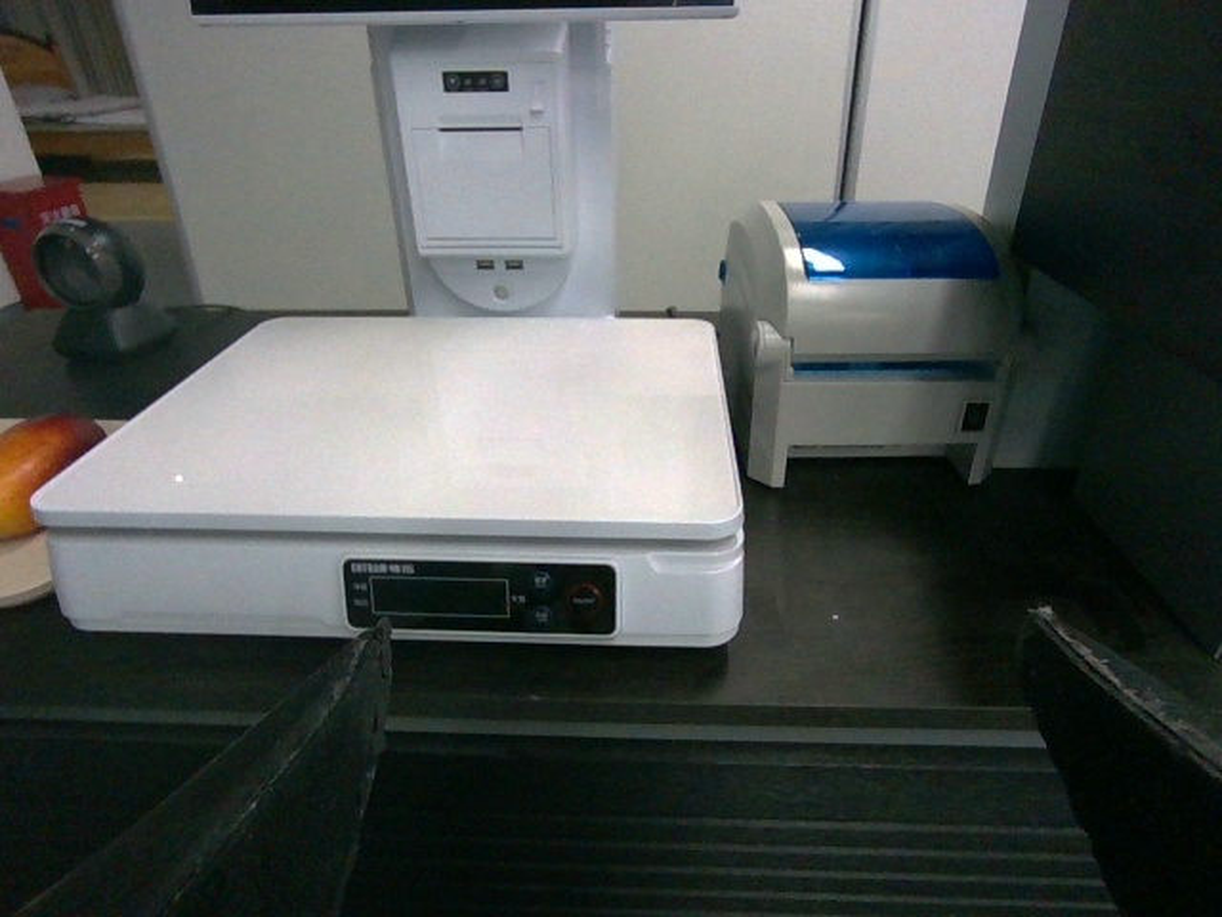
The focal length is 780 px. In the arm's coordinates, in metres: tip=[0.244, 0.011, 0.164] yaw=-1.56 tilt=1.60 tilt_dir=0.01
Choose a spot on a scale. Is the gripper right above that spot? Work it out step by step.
Scale: pixel (273, 526)
Spot straight below the gripper: below the picture
Gap right in the picture ≈ -0.180 m
Gap up in the picture ≈ 0.229 m
Picture right, in the arm's axes = (cos(yaw), sin(yaw)) = (cos(-1.56), sin(-1.56)) = (0.011, -1.000)
Picture up, in the arm's axes = (-sin(yaw), cos(yaw)) = (1.000, 0.011)
Move = gap right × picture right + gap up × picture up = -0.180 × (0.011, -1.000) + 0.229 × (1.000, 0.011) = (0.227, 0.183) m
Target = tip + move = (0.244, 0.011) + (0.227, 0.183) = (0.471, 0.194) m
Length of the move = √(0.227² + 0.183²) = 0.292 m
Lined up (within 0.02 m)? 0.292 ≥ 0.02, so no
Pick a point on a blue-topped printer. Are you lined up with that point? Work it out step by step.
Blue-topped printer: pixel (867, 319)
Spot straight below the gripper: below the picture
Gap right in the picture ≈ 0.134 m
Gap up in the picture ≈ 0.398 m
Picture right, in the arm's axes = (cos(yaw), sin(yaw)) = (cos(-1.56), sin(-1.56)) = (0.011, -1.000)
Picture up, in the arm's axes = (-sin(yaw), cos(yaw)) = (1.000, 0.011)
Move = gap right × picture right + gap up × picture up = 0.134 × (0.011, -1.000) + 0.398 × (1.000, 0.011) = (0.399, -0.130) m
Target = tip + move = (0.244, 0.011) + (0.399, -0.130) = (0.643, -0.119) m
Length of the move = √(0.399² + (-0.130)²) = 0.420 m
Lined up (within 0.02 m)? 0.420 ≥ 0.02, so no
